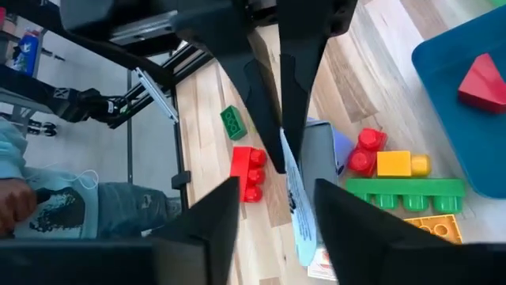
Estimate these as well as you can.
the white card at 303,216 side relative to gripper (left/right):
right
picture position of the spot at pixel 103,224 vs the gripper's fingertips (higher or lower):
lower
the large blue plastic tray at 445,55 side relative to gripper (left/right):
right
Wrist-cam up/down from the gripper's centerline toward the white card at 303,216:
down
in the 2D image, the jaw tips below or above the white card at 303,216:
above
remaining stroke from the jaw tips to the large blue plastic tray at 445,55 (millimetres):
242
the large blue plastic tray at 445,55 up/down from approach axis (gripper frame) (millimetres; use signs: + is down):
-48
